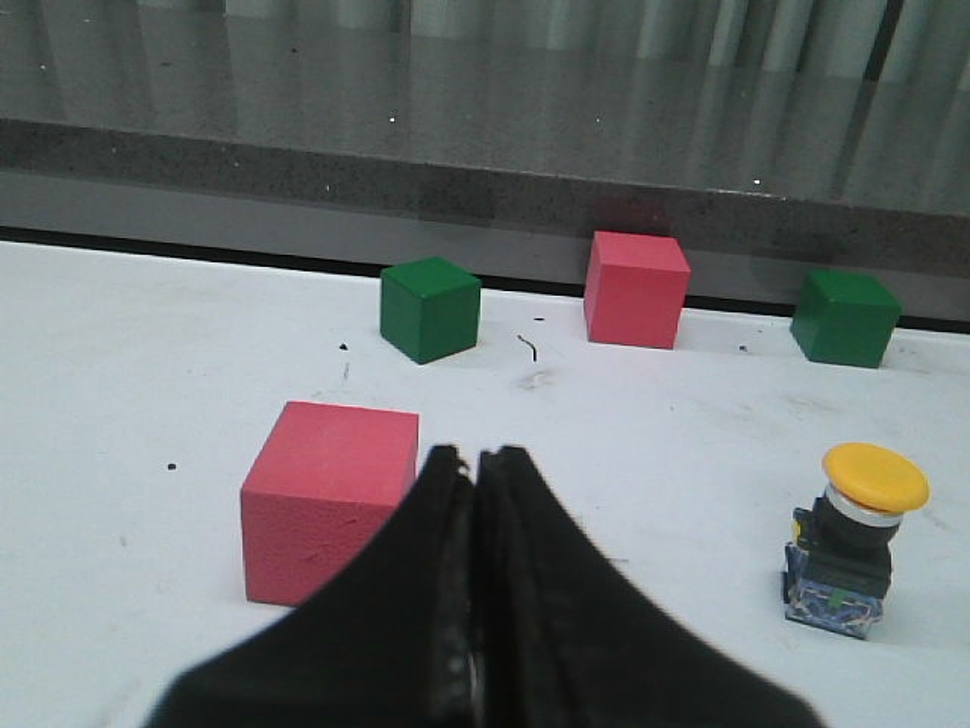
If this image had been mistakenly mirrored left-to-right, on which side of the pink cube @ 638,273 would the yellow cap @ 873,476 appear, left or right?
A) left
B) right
A
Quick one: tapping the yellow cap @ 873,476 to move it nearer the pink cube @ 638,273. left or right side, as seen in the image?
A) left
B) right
B
